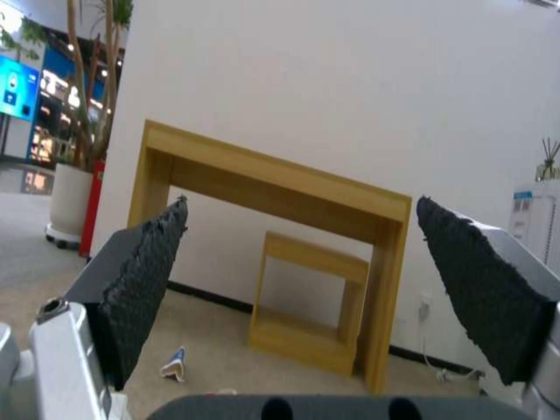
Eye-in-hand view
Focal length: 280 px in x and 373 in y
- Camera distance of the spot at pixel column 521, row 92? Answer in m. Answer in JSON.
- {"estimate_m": 2.05}
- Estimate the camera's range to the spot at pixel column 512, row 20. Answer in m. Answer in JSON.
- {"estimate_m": 2.05}
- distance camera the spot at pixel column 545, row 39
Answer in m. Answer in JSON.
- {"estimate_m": 2.06}
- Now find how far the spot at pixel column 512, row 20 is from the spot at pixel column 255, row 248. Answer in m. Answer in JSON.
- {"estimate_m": 2.26}
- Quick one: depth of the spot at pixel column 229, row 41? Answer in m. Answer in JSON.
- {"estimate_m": 2.01}
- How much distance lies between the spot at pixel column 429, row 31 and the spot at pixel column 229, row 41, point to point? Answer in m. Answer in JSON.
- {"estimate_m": 1.45}
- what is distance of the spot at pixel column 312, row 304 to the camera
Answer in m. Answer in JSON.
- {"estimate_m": 2.01}
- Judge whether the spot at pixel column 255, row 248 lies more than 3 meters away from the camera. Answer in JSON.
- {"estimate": false}
